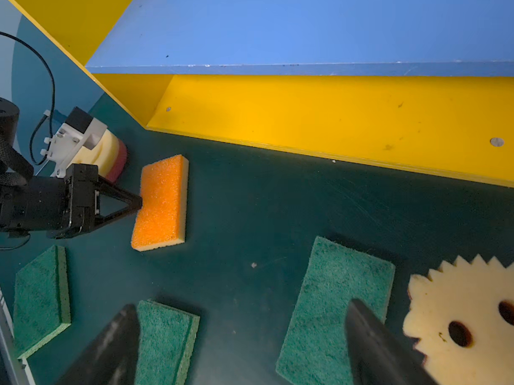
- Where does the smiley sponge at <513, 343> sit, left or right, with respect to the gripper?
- Hmm, right.
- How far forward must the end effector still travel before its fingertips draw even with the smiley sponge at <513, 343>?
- The smiley sponge at <513, 343> is 1.9 inches ahead.
